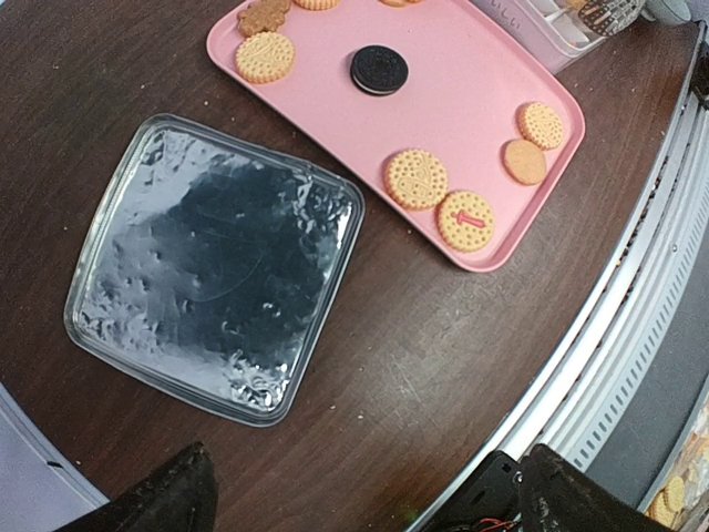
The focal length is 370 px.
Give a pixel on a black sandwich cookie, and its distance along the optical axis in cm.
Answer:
[379, 69], 26.5 cm

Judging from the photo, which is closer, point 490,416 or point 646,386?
point 490,416

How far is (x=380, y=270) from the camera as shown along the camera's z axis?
10.66 inches

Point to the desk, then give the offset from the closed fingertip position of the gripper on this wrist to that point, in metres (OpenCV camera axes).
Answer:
(443, 366), offset (0.060, 0.015, 0.183)

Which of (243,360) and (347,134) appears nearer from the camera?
(243,360)

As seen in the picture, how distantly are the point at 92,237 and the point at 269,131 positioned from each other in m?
0.158

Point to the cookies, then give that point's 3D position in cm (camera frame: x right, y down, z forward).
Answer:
[415, 177], at (3.8, -7.3, 26.6)

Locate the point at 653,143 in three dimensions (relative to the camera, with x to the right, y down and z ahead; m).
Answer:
(0.351, -0.163, 0.341)

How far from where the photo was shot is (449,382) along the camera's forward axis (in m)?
0.277

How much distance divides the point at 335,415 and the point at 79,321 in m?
0.208

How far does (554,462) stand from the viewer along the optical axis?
77 millimetres

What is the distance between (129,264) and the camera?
0.771 feet

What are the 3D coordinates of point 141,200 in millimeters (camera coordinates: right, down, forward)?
(-165, -57, 238)

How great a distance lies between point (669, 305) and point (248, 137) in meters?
0.462

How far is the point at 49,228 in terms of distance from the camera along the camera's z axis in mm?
224

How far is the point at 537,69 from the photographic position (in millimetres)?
298

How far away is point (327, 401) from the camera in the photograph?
0.259 m

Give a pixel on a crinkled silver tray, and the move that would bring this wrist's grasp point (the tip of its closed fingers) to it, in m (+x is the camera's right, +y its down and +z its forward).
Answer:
(211, 266), offset (-0.109, -0.061, 0.154)

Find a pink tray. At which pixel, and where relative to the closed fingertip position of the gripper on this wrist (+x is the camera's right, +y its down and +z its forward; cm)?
[487,111], offset (10.6, -19.8, 19.8)

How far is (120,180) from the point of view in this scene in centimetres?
23.4

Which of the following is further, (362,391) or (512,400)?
(512,400)

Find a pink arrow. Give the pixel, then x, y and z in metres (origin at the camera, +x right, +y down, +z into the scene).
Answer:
[465,220], at (0.077, -0.044, 0.275)

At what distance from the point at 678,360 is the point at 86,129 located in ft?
2.131
